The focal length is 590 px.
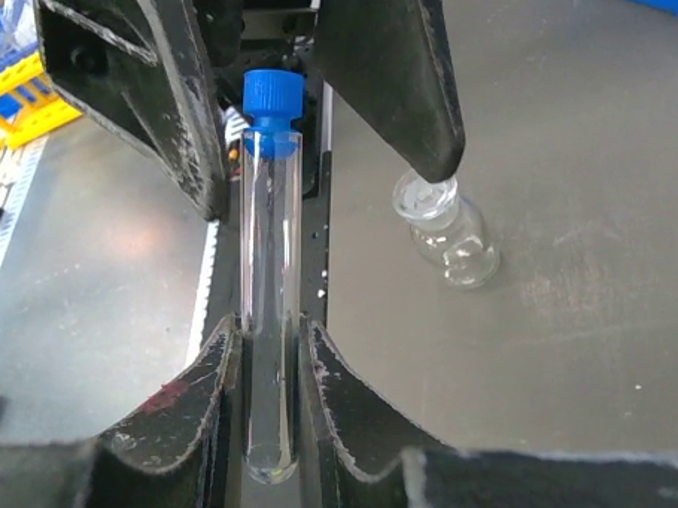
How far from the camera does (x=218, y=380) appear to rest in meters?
0.098

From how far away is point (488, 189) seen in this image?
432 mm

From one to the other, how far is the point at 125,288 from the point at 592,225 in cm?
41.6

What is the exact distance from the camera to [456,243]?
364 mm

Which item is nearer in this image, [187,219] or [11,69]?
[187,219]

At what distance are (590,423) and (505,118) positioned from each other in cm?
23.4

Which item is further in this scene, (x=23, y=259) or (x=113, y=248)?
(x=23, y=259)

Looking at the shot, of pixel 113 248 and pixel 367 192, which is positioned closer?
pixel 367 192

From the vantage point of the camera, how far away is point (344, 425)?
8.2 centimetres

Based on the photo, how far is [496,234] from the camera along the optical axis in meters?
0.411

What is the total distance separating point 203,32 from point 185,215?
416mm

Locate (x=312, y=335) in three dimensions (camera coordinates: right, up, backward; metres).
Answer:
(-0.006, -0.017, -0.125)

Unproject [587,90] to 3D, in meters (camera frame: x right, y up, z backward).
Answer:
(0.179, 0.118, -0.434)

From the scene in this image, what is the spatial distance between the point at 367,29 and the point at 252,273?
8.6 centimetres

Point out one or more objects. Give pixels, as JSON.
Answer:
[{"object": "clear tube", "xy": [267, 276]}]

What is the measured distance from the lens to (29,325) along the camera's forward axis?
610mm

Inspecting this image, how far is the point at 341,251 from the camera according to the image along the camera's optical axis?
0.467 metres

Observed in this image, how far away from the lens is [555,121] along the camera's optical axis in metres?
0.434
